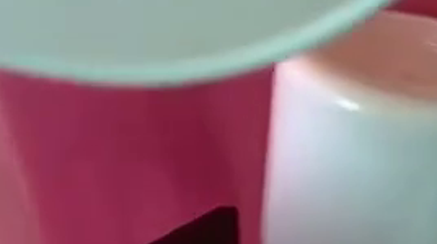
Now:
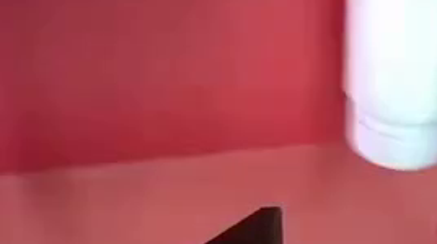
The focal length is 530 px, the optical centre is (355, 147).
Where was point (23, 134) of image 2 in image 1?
out of view
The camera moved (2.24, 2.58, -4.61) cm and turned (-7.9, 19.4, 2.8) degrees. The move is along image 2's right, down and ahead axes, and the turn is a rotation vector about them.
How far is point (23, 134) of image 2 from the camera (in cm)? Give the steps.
Match in image 1: out of view, so can't triangulate
Depth ≈ 15.7 cm
